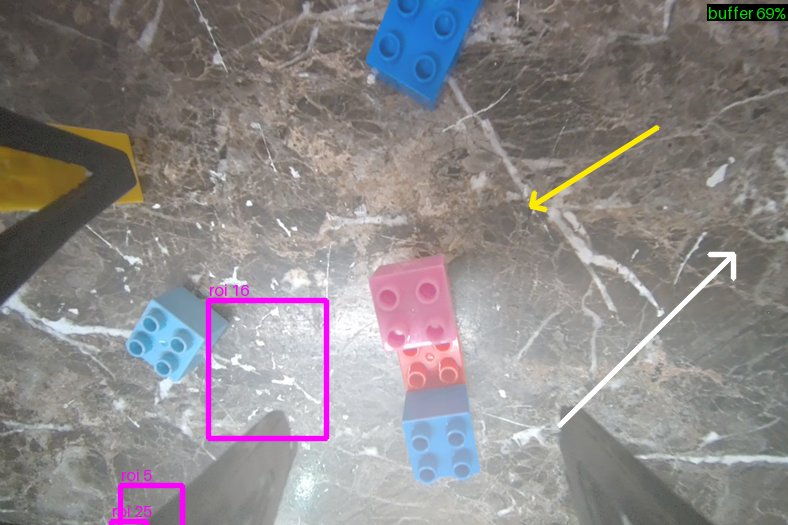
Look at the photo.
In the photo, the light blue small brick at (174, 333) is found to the left of the gripper.
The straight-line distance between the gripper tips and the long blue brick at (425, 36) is 13.5 centimetres.
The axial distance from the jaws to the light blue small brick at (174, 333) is 5.7 centimetres.
